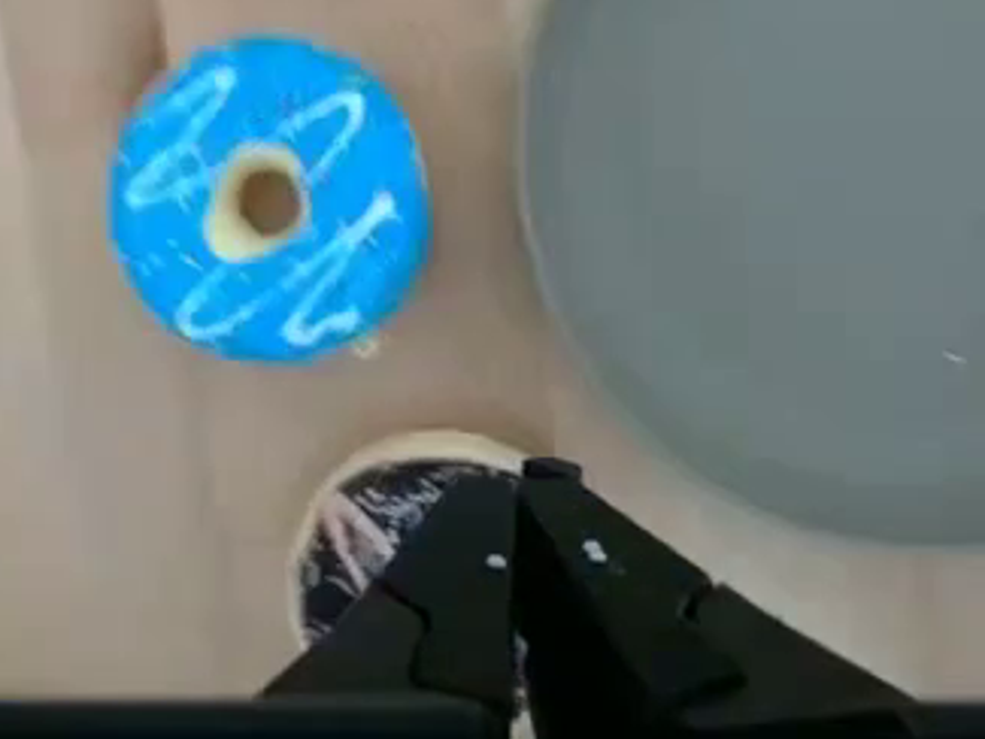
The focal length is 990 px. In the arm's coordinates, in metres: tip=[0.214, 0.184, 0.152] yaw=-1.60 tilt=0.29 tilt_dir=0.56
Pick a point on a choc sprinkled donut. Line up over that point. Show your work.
Choc sprinkled donut: pixel (371, 534)
Where the gripper would land: (550, 329)
Gap right in the image ≈ -0.045 m
Gap up in the image ≈ -0.051 m
Image right, in the arm's axes = (cos(yaw), sin(yaw)) = (cos(-1.60), sin(-1.60)) = (-0.029, -1.000)
Image up, in the arm's axes = (-sin(yaw), cos(yaw)) = (1.000, -0.029)
Move = gap right · image right + gap up · image up = -0.045 · (-0.029, -1.000) + (-0.051) · (1.000, -0.029) = (-0.050, 0.046) m
Goal = tip + move = (0.214, 0.184) + (-0.050, 0.046) = (0.164, 0.230) m
Distance to move = √((-0.050)² + 0.046²) = 0.068 m
Lined up before moving (within 0.02 m)? 0.068 ≥ 0.02, so no
